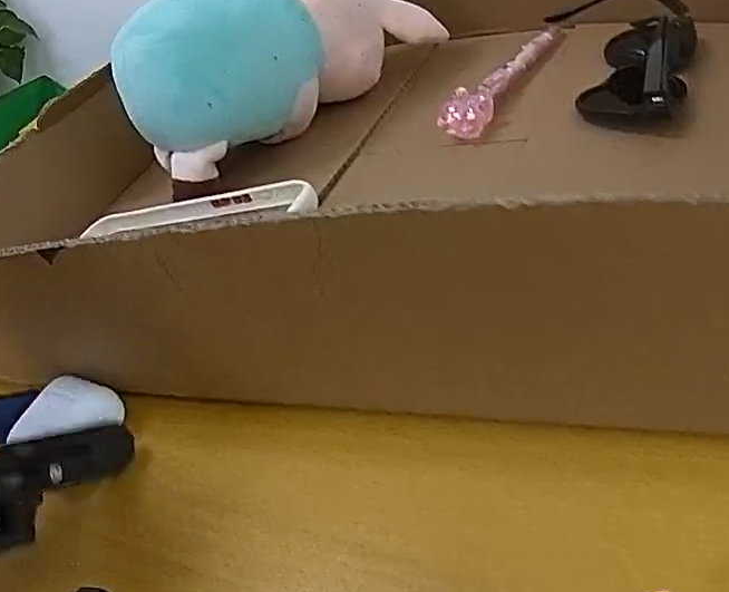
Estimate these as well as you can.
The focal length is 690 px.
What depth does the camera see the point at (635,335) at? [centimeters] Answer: Around 14.4 centimeters.
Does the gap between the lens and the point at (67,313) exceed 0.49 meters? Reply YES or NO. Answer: NO.
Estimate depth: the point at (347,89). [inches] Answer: Around 14.9 inches.
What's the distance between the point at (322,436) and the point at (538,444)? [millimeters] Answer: Around 67 millimeters.
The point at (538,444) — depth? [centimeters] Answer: Around 18.0 centimeters.
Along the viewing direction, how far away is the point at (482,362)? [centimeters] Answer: Around 17.2 centimeters.
